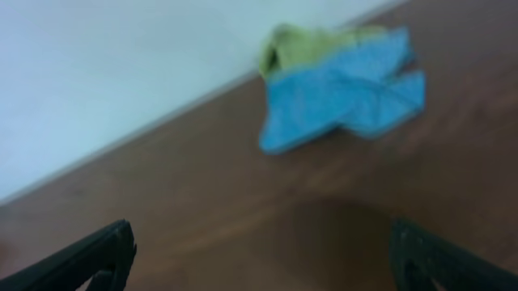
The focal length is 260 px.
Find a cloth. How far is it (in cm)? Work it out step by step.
Location: (348, 94)
Edges: (263, 129), (417, 71)
Size in pixels = sqrt((417 - 263)**2 + (129 - 71)**2) = 165 px
True size ~ 23.3 cm
Depth = focal length * true size / size in pixels = 260 * 23.3 / 165 = 36.7 cm
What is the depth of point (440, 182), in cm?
24.6
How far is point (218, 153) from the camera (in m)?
0.408
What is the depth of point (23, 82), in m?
0.474
